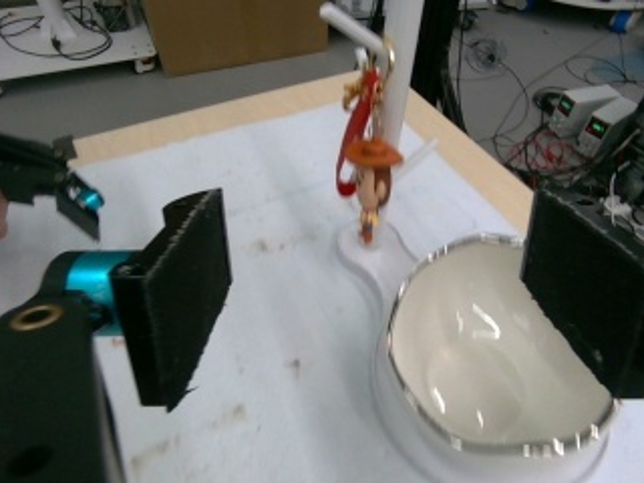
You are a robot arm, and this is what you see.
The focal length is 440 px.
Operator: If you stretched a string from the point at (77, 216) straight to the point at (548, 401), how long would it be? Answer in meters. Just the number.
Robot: 0.334
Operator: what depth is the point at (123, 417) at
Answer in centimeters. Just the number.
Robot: 29.9
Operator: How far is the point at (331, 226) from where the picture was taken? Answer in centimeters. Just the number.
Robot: 41.6
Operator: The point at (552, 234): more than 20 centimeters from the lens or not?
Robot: no
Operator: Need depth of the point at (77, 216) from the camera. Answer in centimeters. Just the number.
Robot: 31.1
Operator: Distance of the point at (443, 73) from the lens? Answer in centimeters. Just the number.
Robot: 136.7
